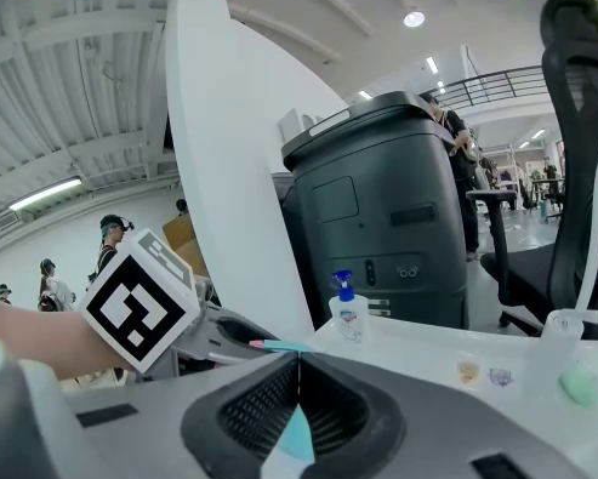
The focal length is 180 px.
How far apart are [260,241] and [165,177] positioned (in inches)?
127.21

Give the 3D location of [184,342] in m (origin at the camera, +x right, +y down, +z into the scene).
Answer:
(-0.080, 0.070, 0.105)

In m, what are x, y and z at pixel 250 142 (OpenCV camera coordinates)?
(-0.148, -0.298, 0.526)

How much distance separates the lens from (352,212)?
53.5cm

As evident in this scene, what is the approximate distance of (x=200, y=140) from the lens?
1.400 ft

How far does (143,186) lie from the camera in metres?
2.619

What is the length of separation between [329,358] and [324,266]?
56.9cm

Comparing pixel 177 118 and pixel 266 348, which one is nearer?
pixel 266 348

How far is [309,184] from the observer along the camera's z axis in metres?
0.609

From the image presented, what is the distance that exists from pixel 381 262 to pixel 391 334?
0.238 m

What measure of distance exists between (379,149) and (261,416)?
555 mm

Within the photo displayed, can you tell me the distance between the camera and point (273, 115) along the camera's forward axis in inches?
63.92

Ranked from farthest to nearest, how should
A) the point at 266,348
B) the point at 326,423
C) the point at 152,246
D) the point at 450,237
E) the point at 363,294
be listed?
the point at 363,294
the point at 450,237
the point at 266,348
the point at 152,246
the point at 326,423

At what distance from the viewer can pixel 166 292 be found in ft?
0.316

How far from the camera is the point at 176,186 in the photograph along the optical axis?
3.074m

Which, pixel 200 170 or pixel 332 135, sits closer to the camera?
pixel 200 170

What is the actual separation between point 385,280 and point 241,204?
47.5 cm

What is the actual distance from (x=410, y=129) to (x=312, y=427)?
58.0 cm

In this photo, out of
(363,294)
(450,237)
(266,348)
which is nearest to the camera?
(266,348)

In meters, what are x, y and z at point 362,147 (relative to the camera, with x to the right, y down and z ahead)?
(0.172, -0.258, 0.470)

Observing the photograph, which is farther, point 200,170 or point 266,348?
point 200,170

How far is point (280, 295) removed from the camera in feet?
1.822

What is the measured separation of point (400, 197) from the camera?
447 millimetres
